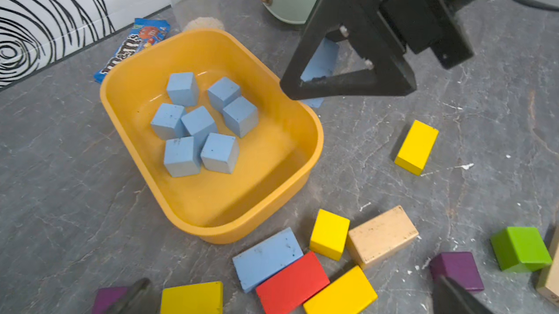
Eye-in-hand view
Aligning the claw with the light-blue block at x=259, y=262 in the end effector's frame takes 3.1 cm to the left and 14.5 cm down.
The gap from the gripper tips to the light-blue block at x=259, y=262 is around 19.3 cm.
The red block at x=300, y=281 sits 18.8 cm from the gripper's fingertips.
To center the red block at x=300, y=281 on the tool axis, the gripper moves 0.6 cm to the right and 15.2 cm down.
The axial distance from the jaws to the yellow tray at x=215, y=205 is 17.7 cm.
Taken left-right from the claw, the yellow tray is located 8.3 cm to the left.
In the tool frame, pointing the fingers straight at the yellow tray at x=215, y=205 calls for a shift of 8.3 cm to the left and 13.2 cm down.
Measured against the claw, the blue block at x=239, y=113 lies left.
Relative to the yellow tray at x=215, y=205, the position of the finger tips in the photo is lower.
